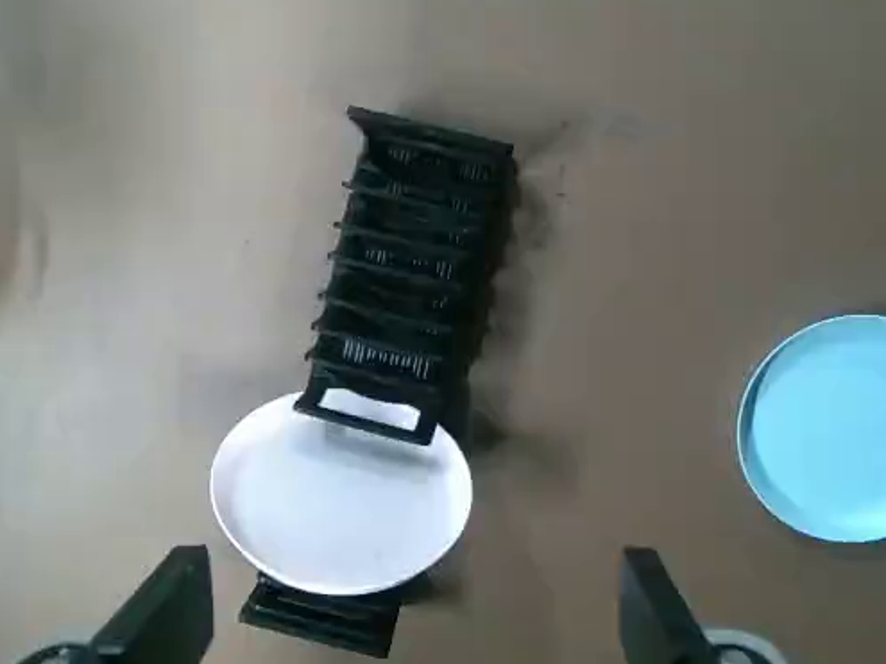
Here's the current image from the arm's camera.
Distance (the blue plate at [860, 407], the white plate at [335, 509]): 42 cm
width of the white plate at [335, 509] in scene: 18 cm
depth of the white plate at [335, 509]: 49 cm
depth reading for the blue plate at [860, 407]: 56 cm
